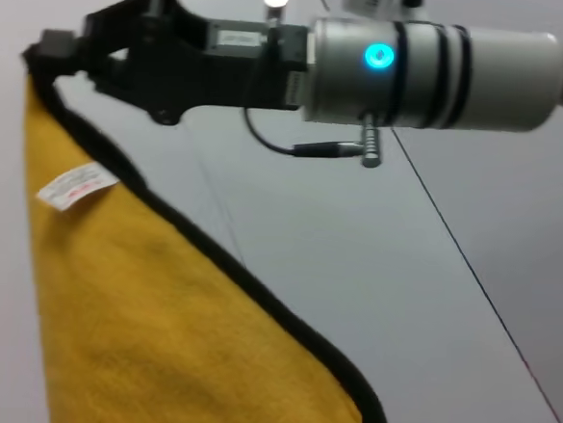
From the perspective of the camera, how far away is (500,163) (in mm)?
811

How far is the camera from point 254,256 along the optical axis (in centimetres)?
61.8

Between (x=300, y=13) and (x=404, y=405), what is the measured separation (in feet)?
1.991

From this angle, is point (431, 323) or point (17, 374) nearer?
point (17, 374)

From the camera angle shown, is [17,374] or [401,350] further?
[401,350]

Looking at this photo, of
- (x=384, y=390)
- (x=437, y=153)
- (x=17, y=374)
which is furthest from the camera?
(x=437, y=153)

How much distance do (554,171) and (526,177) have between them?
0.035 metres

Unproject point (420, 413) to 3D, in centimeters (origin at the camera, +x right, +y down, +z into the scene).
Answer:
(14.4, 21.1, 61.7)

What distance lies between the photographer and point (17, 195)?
512mm

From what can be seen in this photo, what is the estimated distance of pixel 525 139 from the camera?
30.88 inches

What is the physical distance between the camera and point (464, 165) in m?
0.802

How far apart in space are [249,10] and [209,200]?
1.199 feet

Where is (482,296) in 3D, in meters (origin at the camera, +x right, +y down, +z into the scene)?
(0.254, 0.107, 0.746)

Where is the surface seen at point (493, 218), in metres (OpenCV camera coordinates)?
(0.276, 0.009, 0.771)

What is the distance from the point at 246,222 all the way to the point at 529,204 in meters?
0.388

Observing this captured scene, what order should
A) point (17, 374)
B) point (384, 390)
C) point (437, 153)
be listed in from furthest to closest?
point (437, 153) > point (384, 390) > point (17, 374)

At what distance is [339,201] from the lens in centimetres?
73.0

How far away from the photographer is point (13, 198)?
1.665 feet

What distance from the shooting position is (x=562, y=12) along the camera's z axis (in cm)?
76.9

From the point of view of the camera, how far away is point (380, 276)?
2.286ft

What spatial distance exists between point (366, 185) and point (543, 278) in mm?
249

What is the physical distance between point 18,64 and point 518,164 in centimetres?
61.7

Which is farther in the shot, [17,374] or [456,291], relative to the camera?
[456,291]
